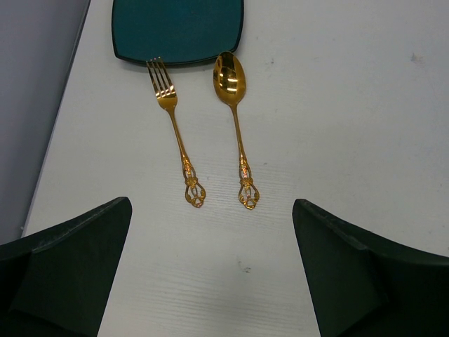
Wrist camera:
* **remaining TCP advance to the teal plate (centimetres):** 31
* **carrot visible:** no
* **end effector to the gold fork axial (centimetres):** 19
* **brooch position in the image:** not in this picture
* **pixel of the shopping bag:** no shopping bag visible
